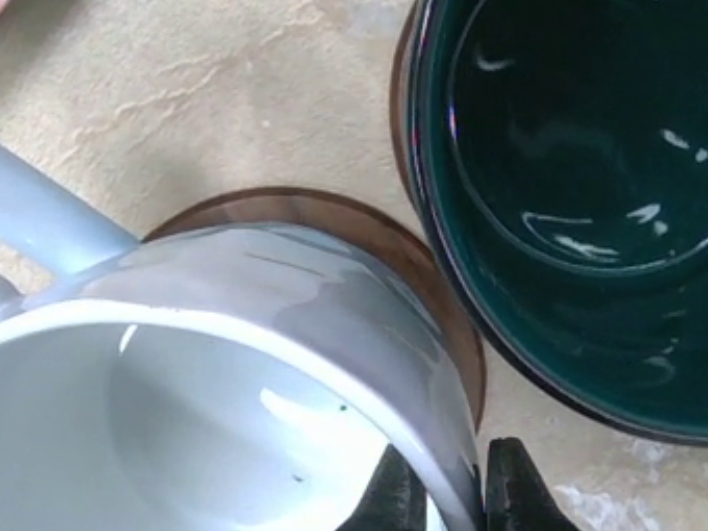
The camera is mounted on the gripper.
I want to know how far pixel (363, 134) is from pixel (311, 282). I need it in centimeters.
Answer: Roughly 7.0cm in a straight line.
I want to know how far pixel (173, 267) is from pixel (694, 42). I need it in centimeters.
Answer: Roughly 11.6cm in a straight line.
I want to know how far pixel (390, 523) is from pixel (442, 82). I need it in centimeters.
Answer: Roughly 5.3cm in a straight line.
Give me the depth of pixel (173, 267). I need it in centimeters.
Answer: Approximately 12.9cm.
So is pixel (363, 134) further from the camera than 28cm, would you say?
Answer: No.
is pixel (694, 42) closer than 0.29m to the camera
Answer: Yes.
